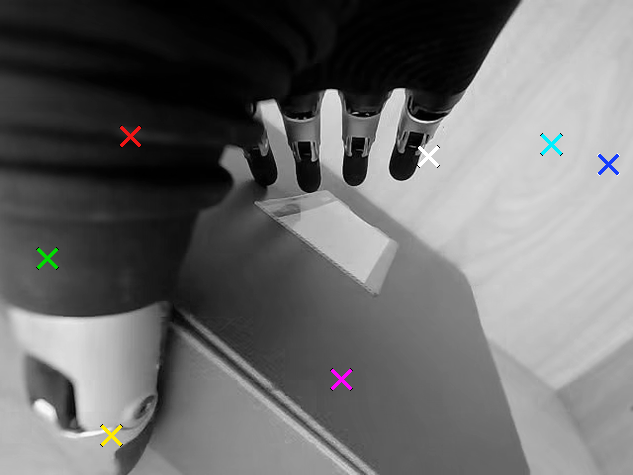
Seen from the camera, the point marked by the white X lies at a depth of 30.8cm.
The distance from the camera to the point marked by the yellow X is 7.8cm.
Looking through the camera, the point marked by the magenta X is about 9.7cm away.
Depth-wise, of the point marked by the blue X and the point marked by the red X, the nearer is the point marked by the red X.
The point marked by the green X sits 5.3cm from the camera.
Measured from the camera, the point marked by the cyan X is 28.6cm away.
